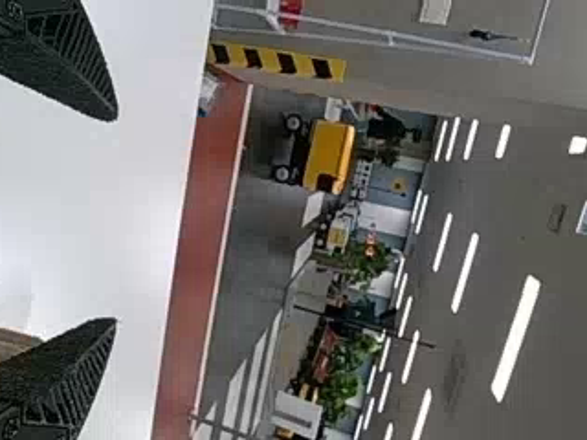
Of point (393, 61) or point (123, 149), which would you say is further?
point (393, 61)

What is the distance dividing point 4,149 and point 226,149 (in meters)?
2.630

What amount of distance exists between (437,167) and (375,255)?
3.023 meters

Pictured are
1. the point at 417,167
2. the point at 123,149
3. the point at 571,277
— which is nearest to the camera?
the point at 123,149

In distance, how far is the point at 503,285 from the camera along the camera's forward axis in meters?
4.733

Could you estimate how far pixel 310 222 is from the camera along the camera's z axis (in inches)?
297.32

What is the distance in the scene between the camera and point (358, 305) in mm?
9951

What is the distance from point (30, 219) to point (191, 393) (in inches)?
134.50

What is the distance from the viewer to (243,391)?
514.9 centimetres

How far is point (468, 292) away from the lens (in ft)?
19.829

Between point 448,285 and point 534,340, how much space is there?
12.654 ft

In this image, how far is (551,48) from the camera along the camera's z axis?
1.815 m

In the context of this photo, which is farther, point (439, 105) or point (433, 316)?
point (433, 316)

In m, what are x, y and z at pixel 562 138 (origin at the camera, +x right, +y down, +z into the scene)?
(2.674, -0.816, 4.061)

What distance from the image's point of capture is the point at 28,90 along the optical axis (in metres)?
0.316

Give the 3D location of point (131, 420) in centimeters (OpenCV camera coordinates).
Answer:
(-26.3, 32.5, 62.8)

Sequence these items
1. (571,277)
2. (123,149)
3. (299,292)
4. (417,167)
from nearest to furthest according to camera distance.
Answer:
(123,149) → (571,277) → (299,292) → (417,167)

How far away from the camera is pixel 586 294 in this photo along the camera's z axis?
3029 mm

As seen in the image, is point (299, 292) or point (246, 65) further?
point (299, 292)

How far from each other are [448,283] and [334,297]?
3.535 m

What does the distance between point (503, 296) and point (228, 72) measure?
13.023 feet

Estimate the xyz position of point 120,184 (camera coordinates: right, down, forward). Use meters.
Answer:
(-0.207, -0.043, 0.463)

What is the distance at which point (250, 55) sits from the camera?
2.123 m
